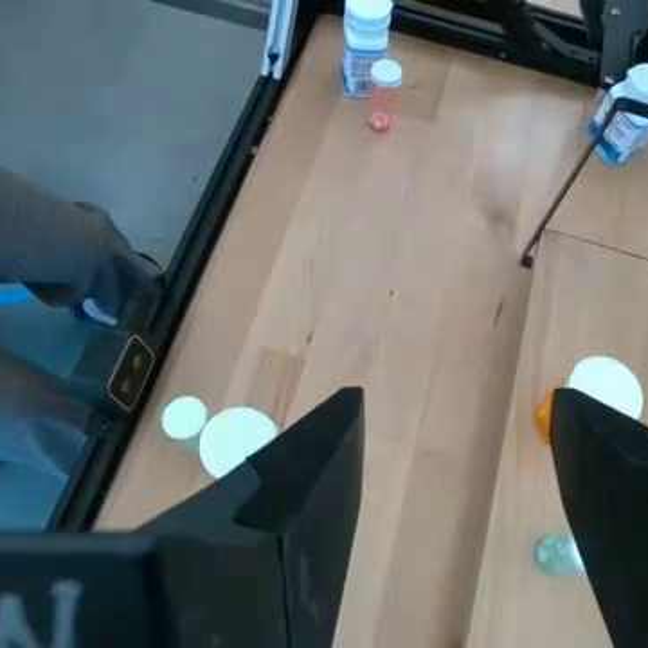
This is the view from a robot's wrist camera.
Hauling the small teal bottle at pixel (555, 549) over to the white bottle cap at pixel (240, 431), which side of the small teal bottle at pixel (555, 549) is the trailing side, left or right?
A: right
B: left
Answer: A
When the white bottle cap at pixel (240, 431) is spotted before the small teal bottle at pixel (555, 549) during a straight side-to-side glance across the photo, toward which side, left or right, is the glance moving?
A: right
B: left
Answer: A
